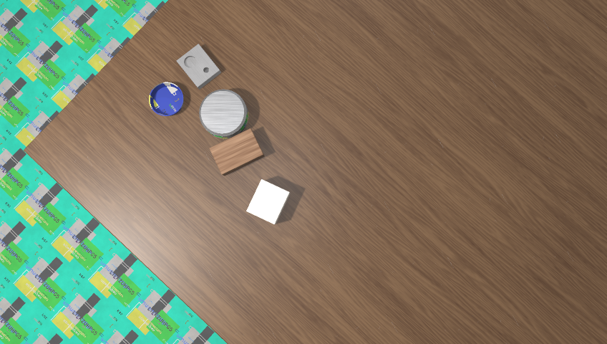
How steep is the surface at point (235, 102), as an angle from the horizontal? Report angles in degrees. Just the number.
1
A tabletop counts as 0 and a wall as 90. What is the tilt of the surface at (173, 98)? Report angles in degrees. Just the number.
0
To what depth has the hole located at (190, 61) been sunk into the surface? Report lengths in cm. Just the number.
0.5
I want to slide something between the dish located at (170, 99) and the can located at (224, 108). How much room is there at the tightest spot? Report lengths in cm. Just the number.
3.6
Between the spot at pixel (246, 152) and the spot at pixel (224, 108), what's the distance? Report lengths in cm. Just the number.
8.7
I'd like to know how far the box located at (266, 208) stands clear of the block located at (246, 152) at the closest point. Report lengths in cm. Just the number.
3.9
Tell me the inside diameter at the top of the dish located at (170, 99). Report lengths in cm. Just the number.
5.9
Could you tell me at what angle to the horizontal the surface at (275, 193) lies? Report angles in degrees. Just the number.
0
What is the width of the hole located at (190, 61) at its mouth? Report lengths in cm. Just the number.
2.3
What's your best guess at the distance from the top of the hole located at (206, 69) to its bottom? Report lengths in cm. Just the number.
1.1
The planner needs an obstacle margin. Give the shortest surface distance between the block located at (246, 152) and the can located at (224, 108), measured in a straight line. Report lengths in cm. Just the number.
0.4
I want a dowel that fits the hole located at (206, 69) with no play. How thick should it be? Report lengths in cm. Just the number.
1.1
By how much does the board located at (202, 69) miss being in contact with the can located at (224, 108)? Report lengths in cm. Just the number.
2.8
